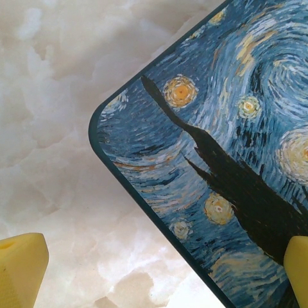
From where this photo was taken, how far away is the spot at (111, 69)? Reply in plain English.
Estimated at 18.0 centimeters.

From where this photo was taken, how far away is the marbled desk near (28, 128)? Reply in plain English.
17.9 centimeters from the camera.

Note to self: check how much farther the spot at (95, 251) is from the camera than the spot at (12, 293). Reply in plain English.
It's 9.0 centimeters deeper.

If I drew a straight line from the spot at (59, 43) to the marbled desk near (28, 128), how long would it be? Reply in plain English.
About 6.5 centimeters apart.

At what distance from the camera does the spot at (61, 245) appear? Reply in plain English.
Roughly 16.9 centimeters from the viewpoint.

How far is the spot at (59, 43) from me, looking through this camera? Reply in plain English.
18.5 centimeters, roughly.

